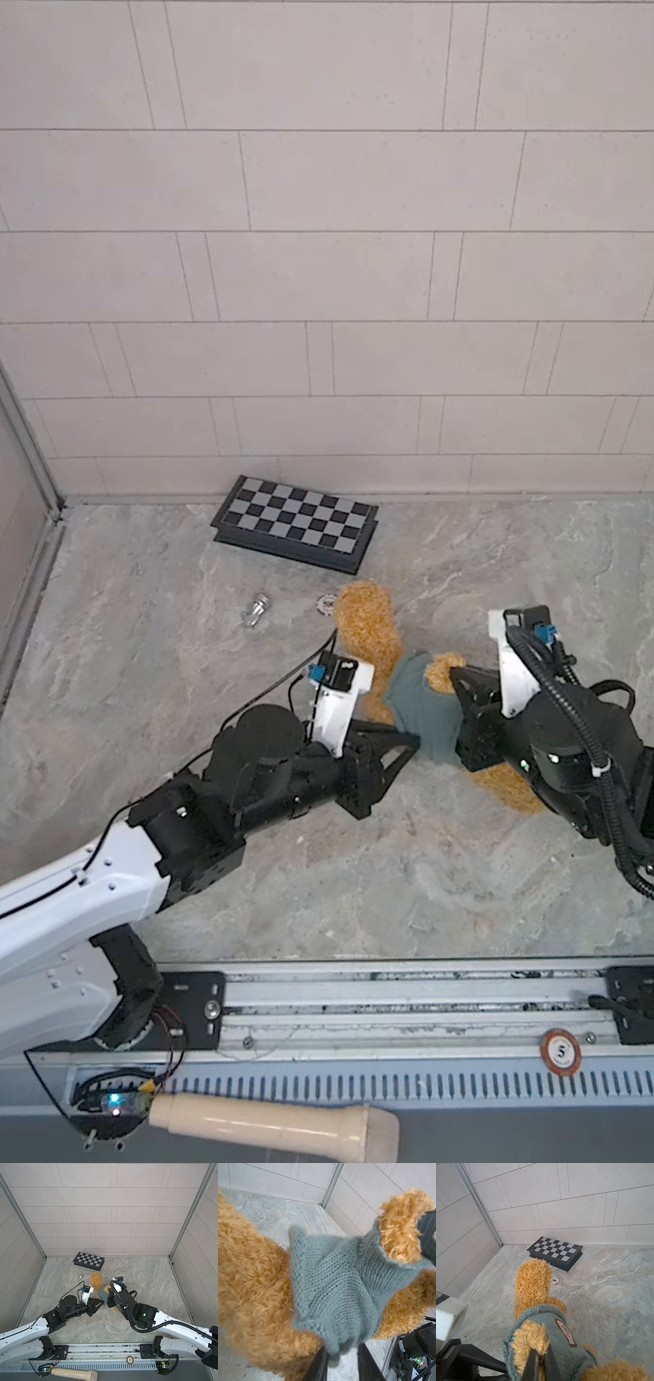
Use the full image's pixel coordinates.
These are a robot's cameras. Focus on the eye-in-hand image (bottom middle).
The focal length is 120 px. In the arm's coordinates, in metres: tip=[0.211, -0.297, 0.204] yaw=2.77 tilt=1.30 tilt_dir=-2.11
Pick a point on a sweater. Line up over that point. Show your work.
Sweater: at (334, 1279)
Where the gripper would land: (341, 1349)
Error right in the image ≈ -0.027 m
Error up in the image ≈ 0.026 m
Image right, in the arm's axes = (cos(yaw), sin(yaw)) = (cos(2.77), sin(2.77)) = (-0.932, 0.363)
Image up, in the arm's axes = (-sin(yaw), cos(yaw)) = (-0.363, -0.932)
Move = error right × image right + error up × image up = -0.027 × (-0.932, 0.363) + 0.026 × (-0.363, -0.932) = (0.016, -0.034) m
New position = tip + move = (0.211, -0.297) + (0.016, -0.034) = (0.227, -0.331) m
Length of the move = √(0.016² + (-0.034)²) = 0.038 m
Lined up to begin with (within 0.02 m)? 0.038 ≥ 0.02, so no
